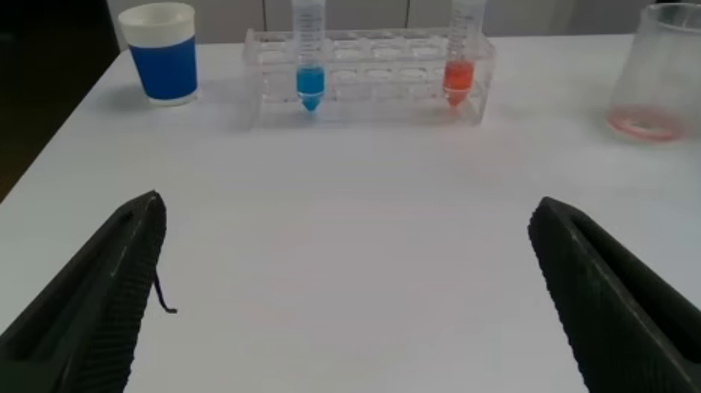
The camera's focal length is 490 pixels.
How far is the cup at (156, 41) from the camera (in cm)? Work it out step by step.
Actual size ≈ 10.7 cm
Edges: (155, 3), (158, 104)
Apparent size = √((158 - 155)² + (104 - 3)²) = 101 px
Distance = focal length × actual size / apparent size = 490 × 10.7 / 101 = 51.9 cm
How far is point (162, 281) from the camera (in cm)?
33.7
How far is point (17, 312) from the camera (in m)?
0.317
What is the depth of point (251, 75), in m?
0.471
